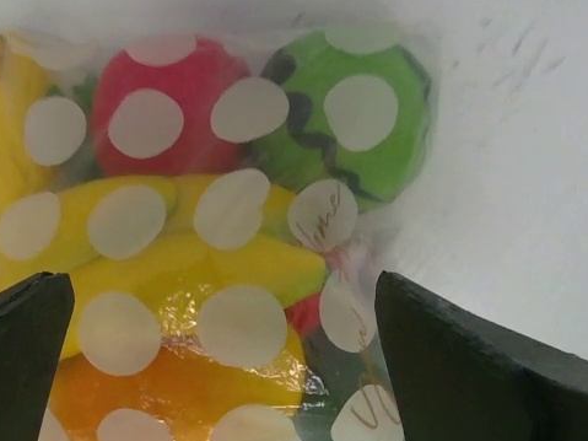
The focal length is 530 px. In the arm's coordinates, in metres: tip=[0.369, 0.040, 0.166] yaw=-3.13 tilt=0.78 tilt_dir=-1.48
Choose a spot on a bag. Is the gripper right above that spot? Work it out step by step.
Bag: pixel (219, 288)
Spot straight below the gripper: (223, 256)
Error right in the image: about -0.001 m
Error up in the image: about -0.011 m
Image right, in the arm's axes = (cos(yaw), sin(yaw)) = (cos(-3.13), sin(-3.13)) = (-1.000, -0.012)
Image up, in the arm's axes = (-sin(yaw), cos(yaw)) = (0.012, -1.000)
Move = error right * image right + error up * image up = -0.001 * (-1.000, -0.012) + (-0.011) * (0.012, -1.000) = (0.001, 0.011) m
Target = tip + move = (0.369, 0.040) + (0.001, 0.011) = (0.370, 0.051) m
Distance to move = sqrt(0.001^2 + 0.011^2) = 0.011 m
Lined up (within 0.02 m)? 0.011 < 0.02, so yes
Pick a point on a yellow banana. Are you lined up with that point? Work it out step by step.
Yellow banana: pixel (188, 263)
Spot straight below the gripper: (223, 256)
Error right in the image: about -0.012 m
Error up in the image: about -0.003 m
Image right, in the arm's axes = (cos(yaw), sin(yaw)) = (cos(-3.13), sin(-3.13)) = (-1.000, -0.012)
Image up, in the arm's axes = (-sin(yaw), cos(yaw)) = (0.012, -1.000)
Move = error right * image right + error up * image up = -0.012 * (-1.000, -0.012) + (-0.003) * (0.012, -1.000) = (0.012, 0.003) m
Target = tip + move = (0.369, 0.040) + (0.012, 0.003) = (0.381, 0.043) m
Distance to move = sqrt(0.012^2 + 0.003^2) = 0.012 m
Lined up (within 0.02 m)? 0.012 < 0.02, so yes
